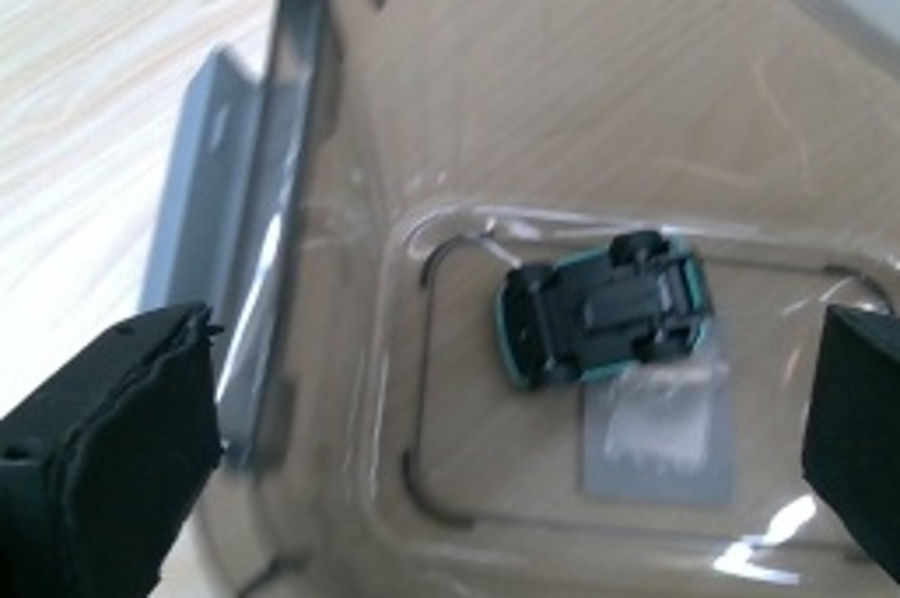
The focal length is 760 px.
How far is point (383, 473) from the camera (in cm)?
25.1
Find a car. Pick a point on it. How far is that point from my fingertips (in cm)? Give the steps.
Where the fingertips would meet: pixel (513, 351), depth: about 11.2 cm
Car: pixel (600, 312), depth: about 23.4 cm
Ahead = object depth - fingertip depth = 23.4 - 11.2 = 12.2 cm
Right of the fingertips: about 3.9 cm
Down from the fingertips: about -0.5 cm
Distance = sqrt(ahead^2 + right^2 + down^2) = sqrt(12.2^2 + 3.9^2 + (-0.5)^2) = 12.8 cm
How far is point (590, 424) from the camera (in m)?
0.257
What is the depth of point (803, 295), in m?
0.279
